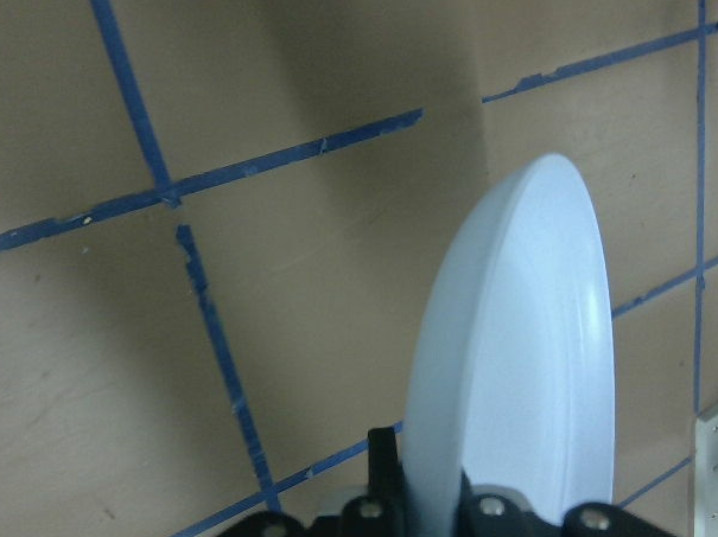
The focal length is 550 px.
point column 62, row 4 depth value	27 cm.
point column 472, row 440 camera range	19 cm.
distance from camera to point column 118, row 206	30 cm.
